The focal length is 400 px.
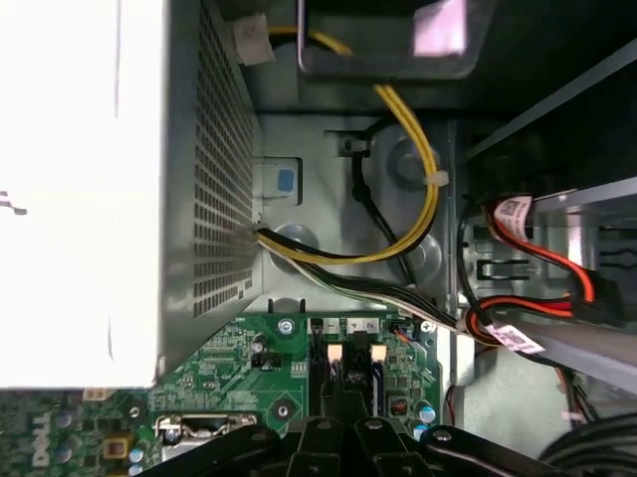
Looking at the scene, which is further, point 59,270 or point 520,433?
point 520,433

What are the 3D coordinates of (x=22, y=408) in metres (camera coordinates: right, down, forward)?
(-0.149, 0.083, 0.197)

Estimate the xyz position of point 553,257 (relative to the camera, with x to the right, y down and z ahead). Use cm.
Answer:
(8.3, 0.5, 13.8)

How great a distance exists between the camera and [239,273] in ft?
0.458

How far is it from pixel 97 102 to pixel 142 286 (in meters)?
0.030

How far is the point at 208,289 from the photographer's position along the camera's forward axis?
9.4cm

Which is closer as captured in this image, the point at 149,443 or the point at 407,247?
the point at 407,247

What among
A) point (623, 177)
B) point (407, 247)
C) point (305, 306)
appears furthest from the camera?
point (305, 306)

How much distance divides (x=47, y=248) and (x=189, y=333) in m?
0.029

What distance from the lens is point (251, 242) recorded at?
0.571 ft

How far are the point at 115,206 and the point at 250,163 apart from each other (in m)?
0.111

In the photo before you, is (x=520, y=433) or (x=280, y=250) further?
(x=520, y=433)

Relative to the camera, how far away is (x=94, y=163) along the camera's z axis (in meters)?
0.062

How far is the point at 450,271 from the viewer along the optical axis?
216mm

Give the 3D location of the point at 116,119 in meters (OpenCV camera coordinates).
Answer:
(-0.032, -0.020, 0.063)

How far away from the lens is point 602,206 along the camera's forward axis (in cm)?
12.9

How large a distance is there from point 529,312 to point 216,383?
150mm

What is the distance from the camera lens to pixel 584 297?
0.133 meters

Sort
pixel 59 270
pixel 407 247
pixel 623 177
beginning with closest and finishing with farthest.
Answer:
1. pixel 59 270
2. pixel 623 177
3. pixel 407 247

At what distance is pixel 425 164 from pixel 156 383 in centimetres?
11.4

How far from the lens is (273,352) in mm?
202

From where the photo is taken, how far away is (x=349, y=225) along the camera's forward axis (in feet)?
0.711
